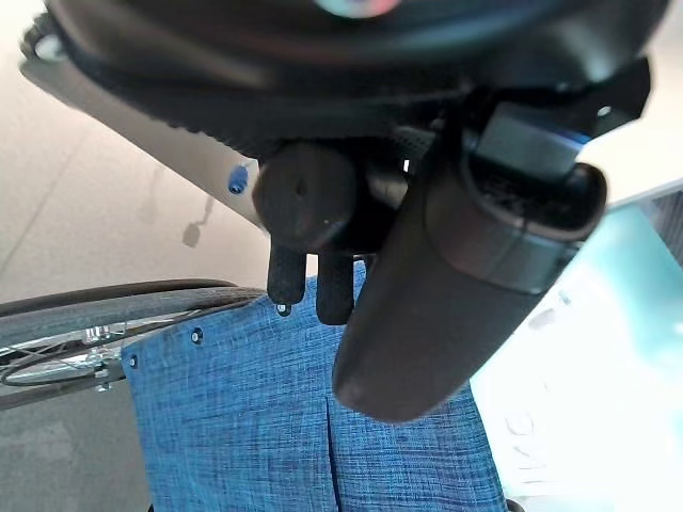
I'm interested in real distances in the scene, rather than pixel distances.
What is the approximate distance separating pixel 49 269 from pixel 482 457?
0.69 metres

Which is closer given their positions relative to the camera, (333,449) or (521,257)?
(521,257)

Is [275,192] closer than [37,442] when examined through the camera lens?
Yes

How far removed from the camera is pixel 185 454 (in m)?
0.30

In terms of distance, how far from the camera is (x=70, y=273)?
564mm

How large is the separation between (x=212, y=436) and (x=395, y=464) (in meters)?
0.17

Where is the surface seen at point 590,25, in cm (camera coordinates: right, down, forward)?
(2.8, -2.9, 3.8)

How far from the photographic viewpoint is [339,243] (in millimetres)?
79

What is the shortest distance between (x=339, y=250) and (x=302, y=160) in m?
0.02

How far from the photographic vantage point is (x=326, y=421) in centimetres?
23.1

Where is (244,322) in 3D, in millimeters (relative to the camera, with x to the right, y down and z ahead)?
(-96, 47, 277)

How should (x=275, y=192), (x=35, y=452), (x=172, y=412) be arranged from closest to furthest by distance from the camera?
(x=275, y=192)
(x=172, y=412)
(x=35, y=452)

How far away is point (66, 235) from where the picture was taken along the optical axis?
0.57 m

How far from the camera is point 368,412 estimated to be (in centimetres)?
8.3

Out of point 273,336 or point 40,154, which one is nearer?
point 273,336

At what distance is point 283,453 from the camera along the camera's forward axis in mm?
244

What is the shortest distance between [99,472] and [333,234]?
0.68 m

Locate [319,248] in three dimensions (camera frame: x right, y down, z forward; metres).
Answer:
(-0.009, -0.005, 0.078)

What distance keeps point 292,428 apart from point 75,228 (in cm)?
61.0

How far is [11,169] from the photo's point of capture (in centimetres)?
53.1

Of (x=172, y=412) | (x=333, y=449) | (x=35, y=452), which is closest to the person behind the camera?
(x=333, y=449)

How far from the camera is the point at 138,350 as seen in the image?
0.36m

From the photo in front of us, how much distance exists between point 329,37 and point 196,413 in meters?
0.34
